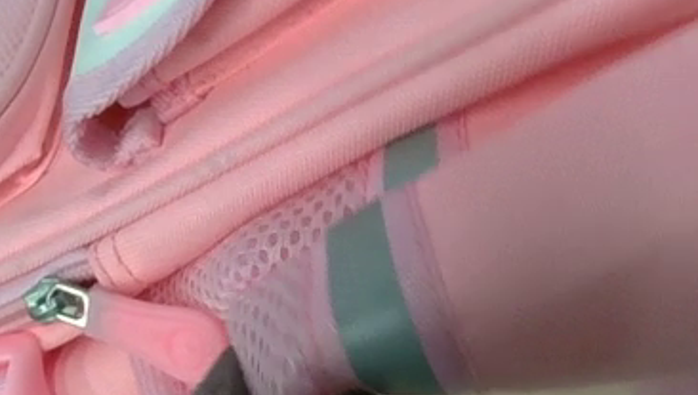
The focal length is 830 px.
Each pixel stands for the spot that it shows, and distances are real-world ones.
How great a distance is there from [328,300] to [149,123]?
64 millimetres

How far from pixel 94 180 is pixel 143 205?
20mm

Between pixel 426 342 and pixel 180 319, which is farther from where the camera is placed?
pixel 180 319

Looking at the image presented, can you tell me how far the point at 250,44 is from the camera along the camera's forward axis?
154 mm

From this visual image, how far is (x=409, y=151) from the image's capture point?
0.129 meters

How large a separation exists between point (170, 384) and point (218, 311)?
21 mm

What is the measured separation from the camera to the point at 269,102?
0.455 feet

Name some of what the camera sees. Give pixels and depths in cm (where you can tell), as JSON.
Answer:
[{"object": "pink mesh side pocket", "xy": [277, 310]}, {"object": "grey strip", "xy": [369, 296], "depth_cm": 11.3}]

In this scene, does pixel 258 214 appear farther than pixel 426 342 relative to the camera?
Yes

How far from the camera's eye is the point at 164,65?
0.514ft

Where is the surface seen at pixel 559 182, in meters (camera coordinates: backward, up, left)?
(-0.111, 0.002, -0.028)

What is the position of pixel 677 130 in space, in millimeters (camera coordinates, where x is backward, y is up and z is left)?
(-109, 8, -42)

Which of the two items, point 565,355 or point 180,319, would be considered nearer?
point 565,355

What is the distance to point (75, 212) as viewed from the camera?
0.163 m

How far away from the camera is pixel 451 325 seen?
0.111 m

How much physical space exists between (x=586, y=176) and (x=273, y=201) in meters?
0.055

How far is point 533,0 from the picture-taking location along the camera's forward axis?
12.0cm

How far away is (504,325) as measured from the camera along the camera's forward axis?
0.111 m
